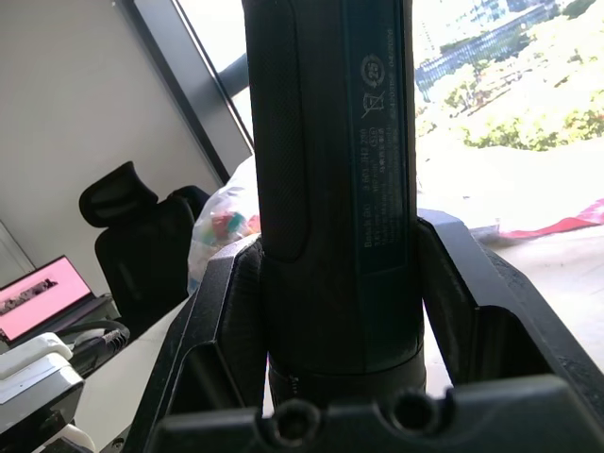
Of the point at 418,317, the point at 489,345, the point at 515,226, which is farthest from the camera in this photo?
the point at 515,226

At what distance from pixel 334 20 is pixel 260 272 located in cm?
5.2

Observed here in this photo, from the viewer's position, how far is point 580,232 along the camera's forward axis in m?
0.342

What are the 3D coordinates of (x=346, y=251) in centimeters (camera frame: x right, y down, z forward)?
(0.9, 0.5, 7.2)

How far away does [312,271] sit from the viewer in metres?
0.074

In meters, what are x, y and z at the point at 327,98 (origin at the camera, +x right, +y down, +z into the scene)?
(0.004, -0.023, 0.066)

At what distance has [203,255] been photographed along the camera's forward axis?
52.5 centimetres

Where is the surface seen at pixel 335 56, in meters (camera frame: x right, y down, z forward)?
(0.006, -0.030, 0.065)

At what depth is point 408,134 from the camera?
71 millimetres

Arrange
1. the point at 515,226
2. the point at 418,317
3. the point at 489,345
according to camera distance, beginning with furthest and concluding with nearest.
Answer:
the point at 515,226, the point at 418,317, the point at 489,345

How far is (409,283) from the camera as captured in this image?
7.7cm

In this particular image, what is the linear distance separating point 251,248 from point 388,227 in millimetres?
32

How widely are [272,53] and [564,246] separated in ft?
1.193

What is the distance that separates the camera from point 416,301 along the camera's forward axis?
0.079 m

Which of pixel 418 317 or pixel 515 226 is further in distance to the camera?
pixel 515 226

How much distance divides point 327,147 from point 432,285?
0.111 ft

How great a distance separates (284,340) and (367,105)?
0.052 metres

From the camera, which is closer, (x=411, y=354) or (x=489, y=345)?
(x=489, y=345)

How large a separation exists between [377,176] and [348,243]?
1.4cm

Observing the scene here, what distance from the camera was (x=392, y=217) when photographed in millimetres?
72

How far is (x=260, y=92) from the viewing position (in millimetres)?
73

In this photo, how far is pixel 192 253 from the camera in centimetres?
52.2
